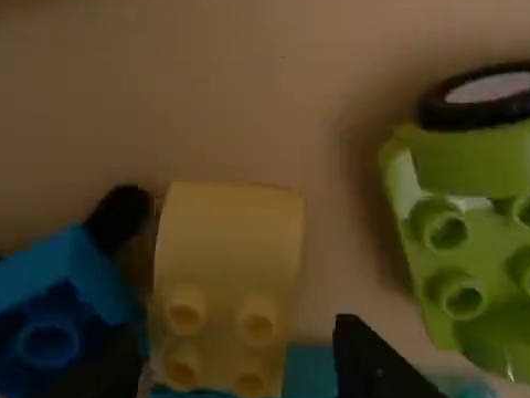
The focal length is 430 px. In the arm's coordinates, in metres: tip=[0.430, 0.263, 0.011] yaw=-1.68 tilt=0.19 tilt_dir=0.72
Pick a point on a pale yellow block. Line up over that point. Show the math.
Pale yellow block: at (226, 248)
Where the gripper would land: (238, 341)
Offset right in the image ≈ -0.003 m
Offset up in the image ≈ 0.021 m
Image right, in the arm's axes = (cos(yaw), sin(yaw)) = (cos(-1.68), sin(-1.68)) = (-0.109, -0.994)
Image up, in the arm's axes = (-sin(yaw), cos(yaw)) = (0.994, -0.109)
Move = offset right * image right + offset up * image up = -0.003 * (-0.109, -0.994) + 0.021 * (0.994, -0.109) = (0.021, 0.001) m
Goal = tip + move = (0.430, 0.263) + (0.021, 0.001) = (0.451, 0.264) m
Length of the move = sqrt(0.021^2 + 0.001^2) = 0.021 m
Lined up before the move (within 0.02 m)? 0.021 >= 0.02, so no
